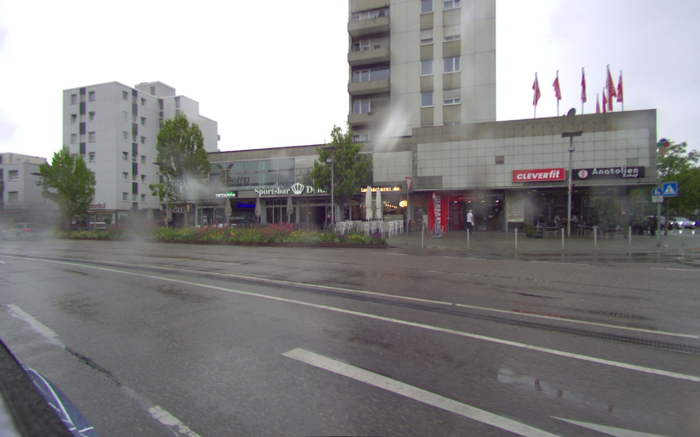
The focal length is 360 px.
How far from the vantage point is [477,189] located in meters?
26.0

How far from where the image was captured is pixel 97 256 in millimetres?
16352

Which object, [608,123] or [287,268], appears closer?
[287,268]

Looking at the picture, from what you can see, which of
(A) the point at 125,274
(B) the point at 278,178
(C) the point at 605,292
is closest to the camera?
(C) the point at 605,292

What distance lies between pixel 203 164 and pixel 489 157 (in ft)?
79.0

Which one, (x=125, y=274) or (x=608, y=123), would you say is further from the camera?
(x=608, y=123)

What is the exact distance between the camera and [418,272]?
9.89 m

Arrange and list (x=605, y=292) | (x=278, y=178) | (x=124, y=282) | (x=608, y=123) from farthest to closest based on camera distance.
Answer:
(x=278, y=178)
(x=608, y=123)
(x=124, y=282)
(x=605, y=292)

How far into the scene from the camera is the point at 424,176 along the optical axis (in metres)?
27.0

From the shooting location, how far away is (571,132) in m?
21.0

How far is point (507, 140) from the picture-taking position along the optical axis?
2529 cm

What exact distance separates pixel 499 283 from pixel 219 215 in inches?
1296

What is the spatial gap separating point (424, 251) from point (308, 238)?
5716 millimetres

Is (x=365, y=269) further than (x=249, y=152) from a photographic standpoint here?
No

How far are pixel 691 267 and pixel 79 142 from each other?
210 ft

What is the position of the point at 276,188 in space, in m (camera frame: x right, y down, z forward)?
(-6.43, -2.67, 34.52)

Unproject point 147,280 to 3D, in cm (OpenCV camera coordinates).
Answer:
(-496, 155, 915)

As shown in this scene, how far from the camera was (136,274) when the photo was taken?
10527 mm

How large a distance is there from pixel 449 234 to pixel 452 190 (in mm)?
3155

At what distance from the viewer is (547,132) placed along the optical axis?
24558 millimetres

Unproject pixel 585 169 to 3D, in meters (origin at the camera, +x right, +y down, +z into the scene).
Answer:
(15.78, -3.06, 23.81)

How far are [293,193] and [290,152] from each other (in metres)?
4.05

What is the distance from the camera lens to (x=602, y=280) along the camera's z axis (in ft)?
27.5
